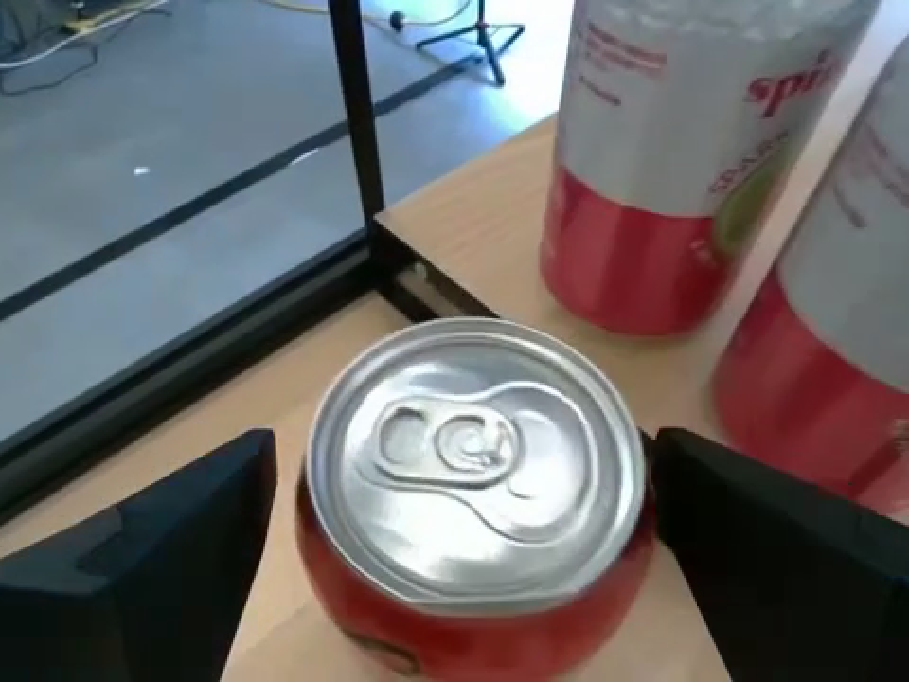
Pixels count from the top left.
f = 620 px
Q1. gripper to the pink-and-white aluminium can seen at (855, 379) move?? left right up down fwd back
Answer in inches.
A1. 3.4 inches to the right; 0.2 inches up; 0.9 inches forward

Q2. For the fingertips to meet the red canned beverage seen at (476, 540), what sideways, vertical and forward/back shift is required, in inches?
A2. 0.0 inches to the right; 0.0 inches down; 0.9 inches back

